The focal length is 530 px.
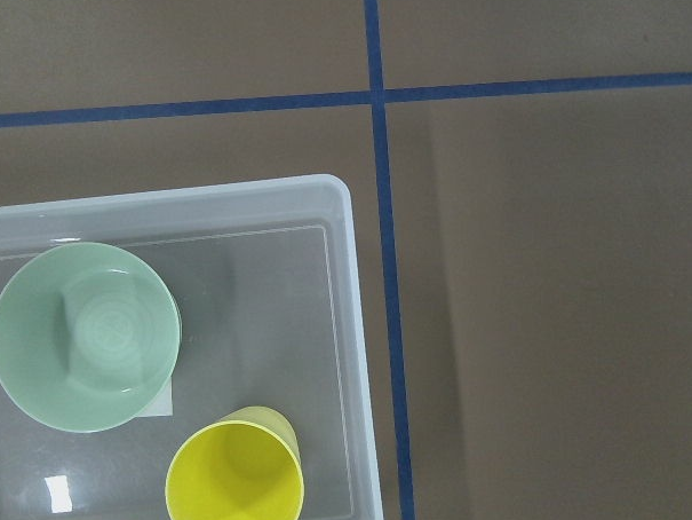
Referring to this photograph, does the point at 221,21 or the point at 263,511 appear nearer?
the point at 263,511

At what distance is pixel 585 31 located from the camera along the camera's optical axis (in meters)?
0.401

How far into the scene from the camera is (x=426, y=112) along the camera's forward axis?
0.395 metres

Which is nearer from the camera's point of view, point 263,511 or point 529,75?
point 263,511

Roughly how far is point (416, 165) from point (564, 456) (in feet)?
0.777

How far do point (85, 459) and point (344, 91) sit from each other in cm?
32.6

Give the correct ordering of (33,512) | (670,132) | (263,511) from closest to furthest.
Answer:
(263,511)
(33,512)
(670,132)

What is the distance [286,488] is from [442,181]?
238 millimetres

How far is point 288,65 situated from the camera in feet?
1.292

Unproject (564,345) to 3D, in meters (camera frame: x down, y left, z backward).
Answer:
(0.062, -0.159, -0.390)

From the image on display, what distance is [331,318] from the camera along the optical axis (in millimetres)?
385

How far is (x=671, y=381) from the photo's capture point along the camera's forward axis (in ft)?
1.283

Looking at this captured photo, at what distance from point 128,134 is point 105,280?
107 millimetres

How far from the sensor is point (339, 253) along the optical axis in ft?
1.213

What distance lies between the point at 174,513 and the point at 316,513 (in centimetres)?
11.7

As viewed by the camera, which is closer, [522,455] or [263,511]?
[263,511]

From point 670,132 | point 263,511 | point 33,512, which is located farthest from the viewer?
point 670,132

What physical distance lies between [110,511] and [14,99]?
307mm

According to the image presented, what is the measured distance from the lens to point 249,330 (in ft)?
1.258

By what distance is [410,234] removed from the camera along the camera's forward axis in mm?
391

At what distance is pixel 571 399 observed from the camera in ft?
1.274

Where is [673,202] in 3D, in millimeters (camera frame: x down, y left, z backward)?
(-43, -243, -397)

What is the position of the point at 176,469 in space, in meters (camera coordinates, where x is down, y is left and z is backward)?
(0.121, 0.098, -0.307)
